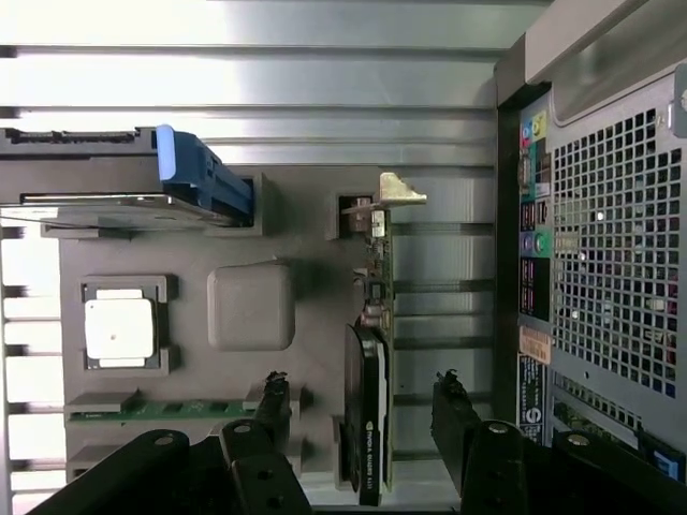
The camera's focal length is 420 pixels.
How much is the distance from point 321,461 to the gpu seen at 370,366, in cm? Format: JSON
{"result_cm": 11.8}

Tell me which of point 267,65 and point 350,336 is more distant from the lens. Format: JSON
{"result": "point 267,65"}

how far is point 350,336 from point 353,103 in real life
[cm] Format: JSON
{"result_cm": 15.5}

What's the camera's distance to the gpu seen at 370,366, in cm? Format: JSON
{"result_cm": 20.9}

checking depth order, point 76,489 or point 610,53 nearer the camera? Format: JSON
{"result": "point 76,489"}

